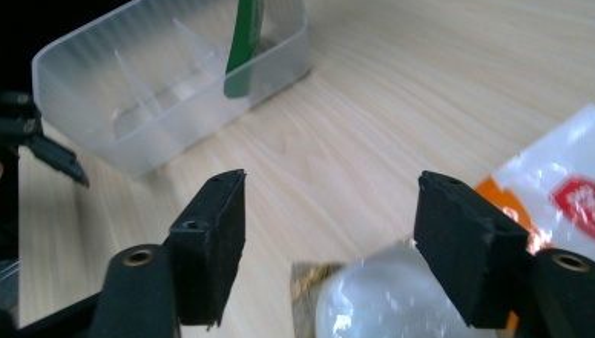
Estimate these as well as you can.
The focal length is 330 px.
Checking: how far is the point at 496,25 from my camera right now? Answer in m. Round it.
About 0.32 m.
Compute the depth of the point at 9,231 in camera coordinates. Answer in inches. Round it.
About 42 in.
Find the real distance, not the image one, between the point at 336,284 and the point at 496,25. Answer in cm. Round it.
About 30 cm.
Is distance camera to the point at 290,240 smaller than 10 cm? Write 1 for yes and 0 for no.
0
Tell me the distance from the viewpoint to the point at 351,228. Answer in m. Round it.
About 0.23 m.
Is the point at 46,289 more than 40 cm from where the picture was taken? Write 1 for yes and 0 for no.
0
